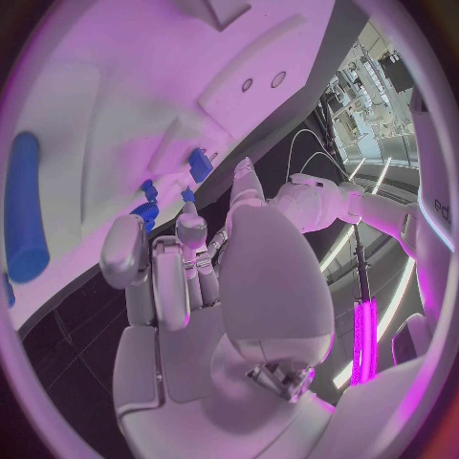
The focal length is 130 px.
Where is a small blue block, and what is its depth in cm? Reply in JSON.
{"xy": [200, 164], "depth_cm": 13.0}
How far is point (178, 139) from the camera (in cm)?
9.9
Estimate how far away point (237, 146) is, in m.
0.246
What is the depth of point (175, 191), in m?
0.211
